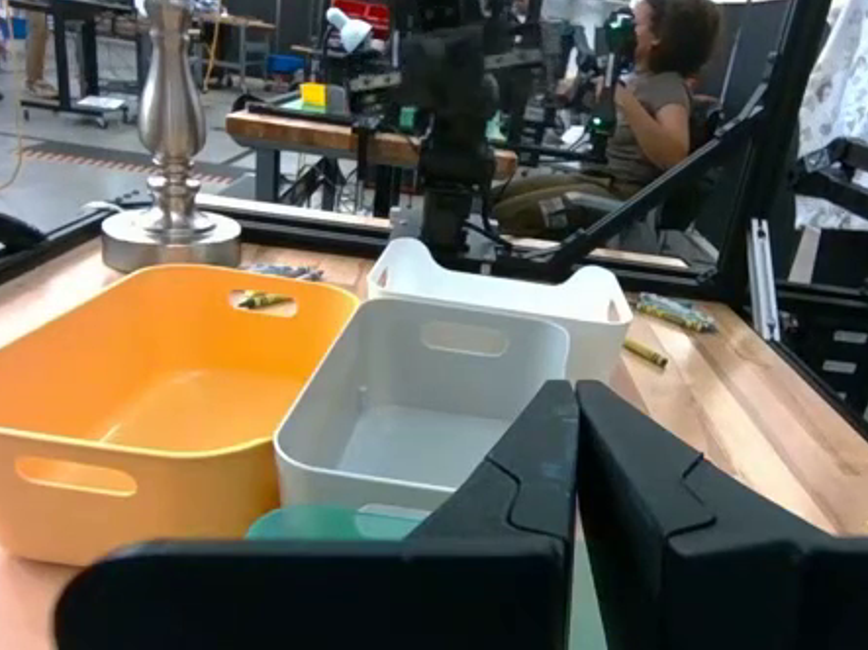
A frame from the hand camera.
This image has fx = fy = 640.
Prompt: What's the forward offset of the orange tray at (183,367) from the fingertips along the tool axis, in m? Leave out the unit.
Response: 0.300

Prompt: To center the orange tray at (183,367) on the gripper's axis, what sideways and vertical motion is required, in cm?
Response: left by 24.5, down by 13.7

